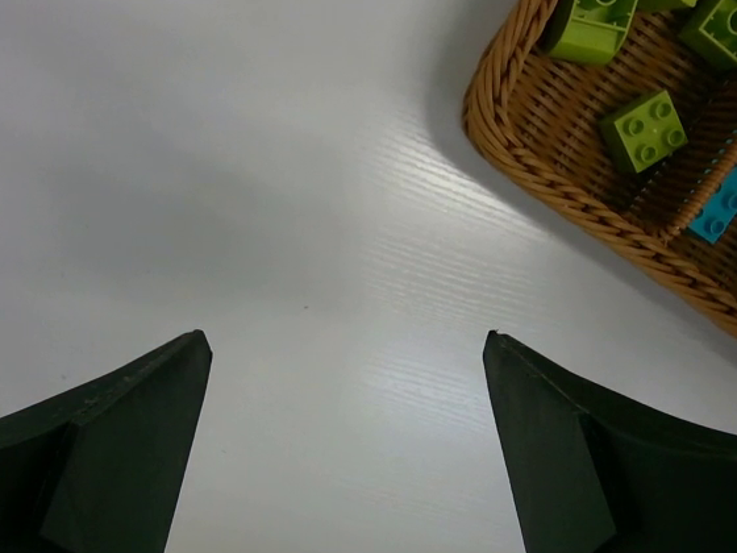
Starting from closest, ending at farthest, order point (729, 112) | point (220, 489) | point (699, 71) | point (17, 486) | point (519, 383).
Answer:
point (17, 486) < point (519, 383) < point (729, 112) < point (699, 71) < point (220, 489)

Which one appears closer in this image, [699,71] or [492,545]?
[699,71]

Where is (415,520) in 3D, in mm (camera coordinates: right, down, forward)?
(32, 168, 352)

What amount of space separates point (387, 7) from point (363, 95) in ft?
0.15

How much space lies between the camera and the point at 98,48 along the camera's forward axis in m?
0.26

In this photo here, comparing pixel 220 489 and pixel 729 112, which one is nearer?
pixel 729 112

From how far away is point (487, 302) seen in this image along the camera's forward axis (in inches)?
12.36

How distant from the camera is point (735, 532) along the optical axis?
55 mm

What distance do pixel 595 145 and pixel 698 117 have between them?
5.5cm

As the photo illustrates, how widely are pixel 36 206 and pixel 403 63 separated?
0.698 feet

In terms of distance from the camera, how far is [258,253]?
0.29 meters

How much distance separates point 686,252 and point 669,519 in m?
0.30

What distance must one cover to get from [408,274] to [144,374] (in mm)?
211

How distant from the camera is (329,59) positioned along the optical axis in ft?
0.89

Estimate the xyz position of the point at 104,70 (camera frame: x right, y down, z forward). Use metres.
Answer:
(-0.136, -0.106, 0.263)

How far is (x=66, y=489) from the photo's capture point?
0.08 m

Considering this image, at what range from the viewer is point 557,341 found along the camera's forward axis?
0.33m

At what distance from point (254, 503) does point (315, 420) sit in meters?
0.07

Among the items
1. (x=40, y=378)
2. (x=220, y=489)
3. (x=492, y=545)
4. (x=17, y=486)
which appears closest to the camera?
(x=17, y=486)

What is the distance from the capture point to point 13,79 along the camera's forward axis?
0.855 feet

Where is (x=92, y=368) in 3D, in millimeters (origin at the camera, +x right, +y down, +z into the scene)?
(-164, 54, 304)

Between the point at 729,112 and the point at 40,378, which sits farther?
the point at 40,378

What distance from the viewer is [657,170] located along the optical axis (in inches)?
11.36
